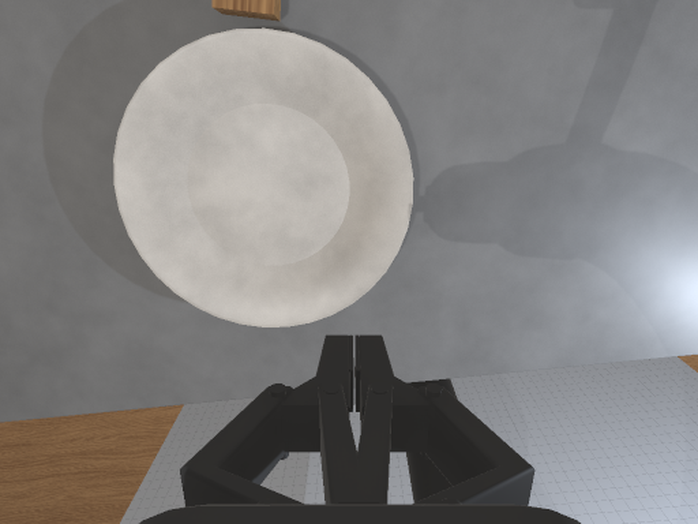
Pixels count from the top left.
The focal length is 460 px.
Query: Depth comparison between the plate near (263, 178) and pixel (600, 377): which is farther?
Result: pixel (600, 377)
Query: Depth comparison between pixel (19, 512) and pixel (507, 483): which is farther?
Result: pixel (19, 512)
Query: Depth comparison between pixel (41, 341) and pixel (453, 22): which is farther?
Result: pixel (41, 341)
Query: Along the viewing direction, how far away is pixel (356, 212)? [centimetres]
Result: 36.0 centimetres
